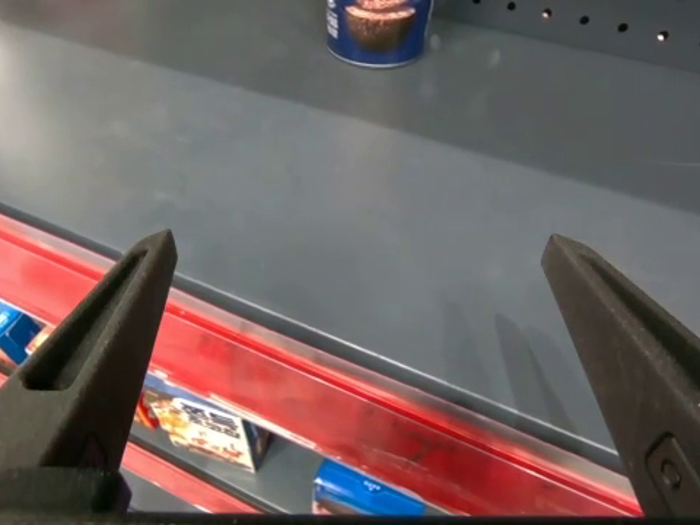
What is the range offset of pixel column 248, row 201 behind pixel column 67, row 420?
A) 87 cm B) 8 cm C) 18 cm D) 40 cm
C
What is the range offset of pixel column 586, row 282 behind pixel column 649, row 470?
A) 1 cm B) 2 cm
B
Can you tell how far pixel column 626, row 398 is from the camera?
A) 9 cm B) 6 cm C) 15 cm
A
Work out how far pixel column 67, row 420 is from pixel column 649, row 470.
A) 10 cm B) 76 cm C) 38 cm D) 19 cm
A
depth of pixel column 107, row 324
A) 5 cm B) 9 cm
B
